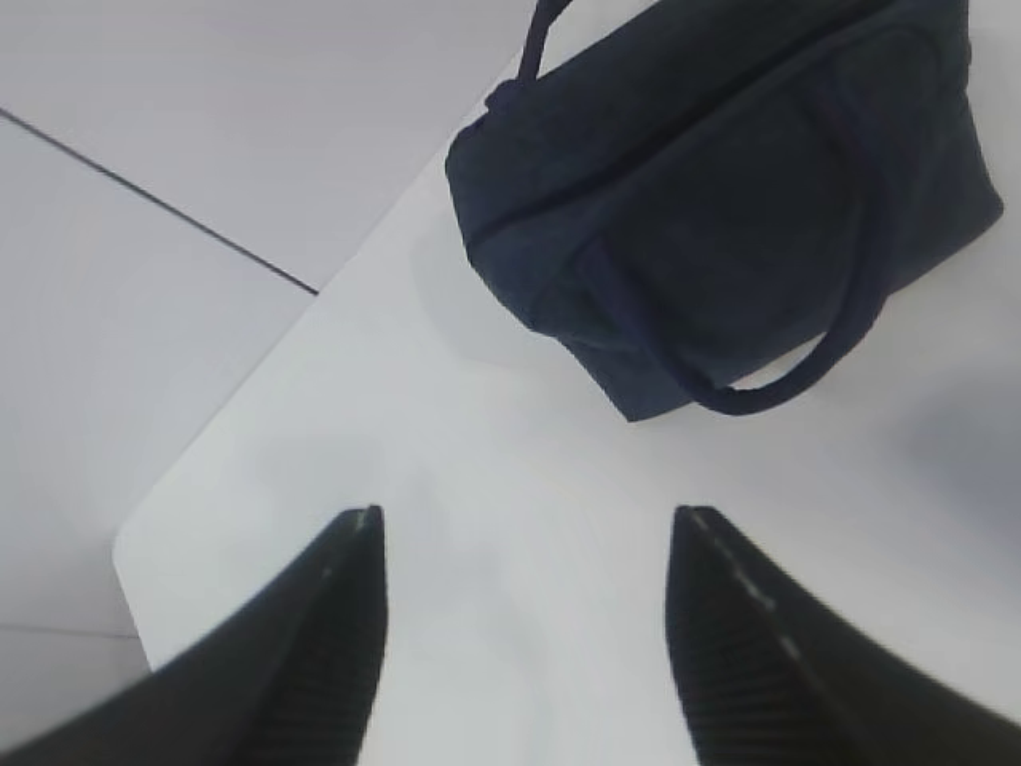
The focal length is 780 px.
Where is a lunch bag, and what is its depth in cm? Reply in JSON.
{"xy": [718, 177], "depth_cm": 32.7}
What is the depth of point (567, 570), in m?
0.466
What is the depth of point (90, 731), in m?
0.066
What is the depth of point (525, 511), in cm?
49.4
